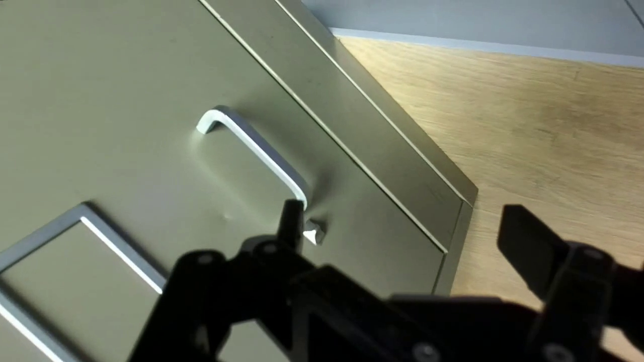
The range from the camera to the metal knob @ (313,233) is 269 mm.
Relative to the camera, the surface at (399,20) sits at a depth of 399 mm.
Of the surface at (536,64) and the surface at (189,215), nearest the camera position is the surface at (189,215).
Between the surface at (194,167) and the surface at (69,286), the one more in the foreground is the surface at (69,286).
